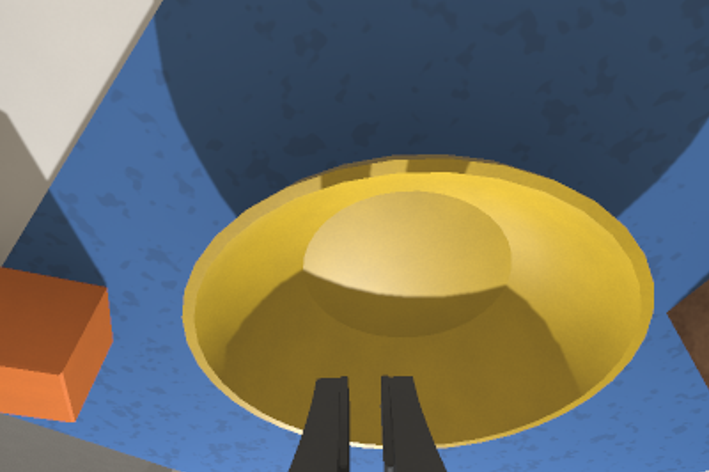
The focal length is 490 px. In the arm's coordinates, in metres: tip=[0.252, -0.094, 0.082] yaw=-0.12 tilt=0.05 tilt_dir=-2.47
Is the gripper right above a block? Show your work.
Block: pixel (4, 338)
Where the gripper would land: (366, 258)
Gap right in the image ≈ -0.107 m
Gap up in the image ≈ -0.012 m
Image right, in the arm's axes = (cos(yaw), sin(yaw)) = (cos(-0.12), sin(-0.12)) = (0.993, -0.120)
Image up, in the arm's axes = (-sin(yaw), cos(yaw)) = (0.120, 0.993)
Move = gap right × image right + gap up × image up = -0.107 × (0.993, -0.120) + (-0.012) × (0.120, 0.993) = (-0.108, 0.001) m
New position = tip + move = (0.252, -0.094) + (-0.108, 0.001) = (0.144, -0.093) m
Distance to move = √((-0.108)² + 0.001²) = 0.108 m
Lined up (within 0.02 m)? 0.108 ≥ 0.02, so no
